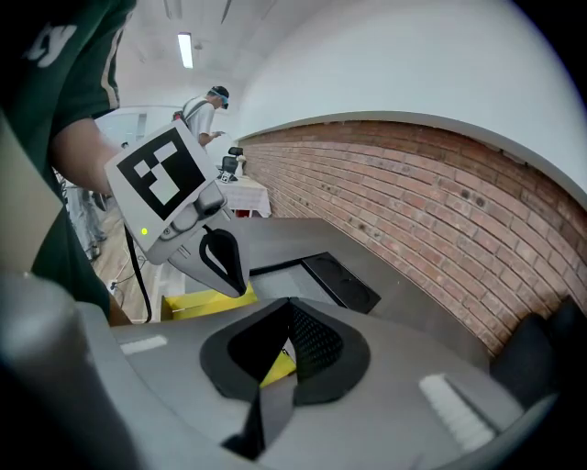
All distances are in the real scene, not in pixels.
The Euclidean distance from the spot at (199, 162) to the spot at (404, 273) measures 0.813 m.
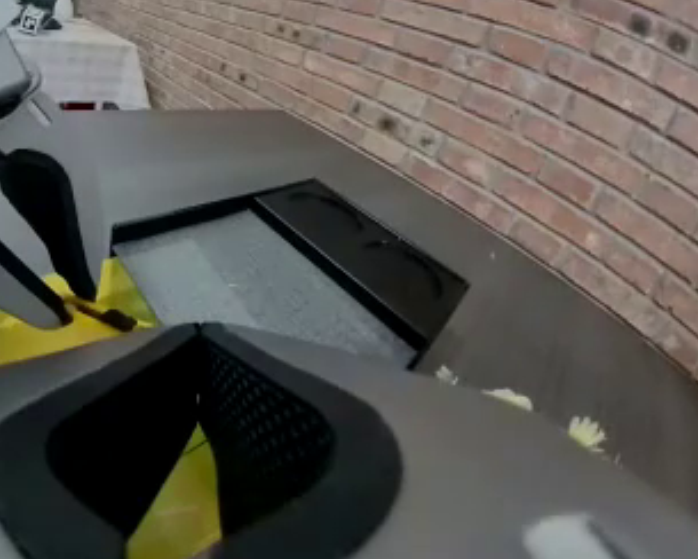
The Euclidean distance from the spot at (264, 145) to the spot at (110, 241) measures 0.480 m.
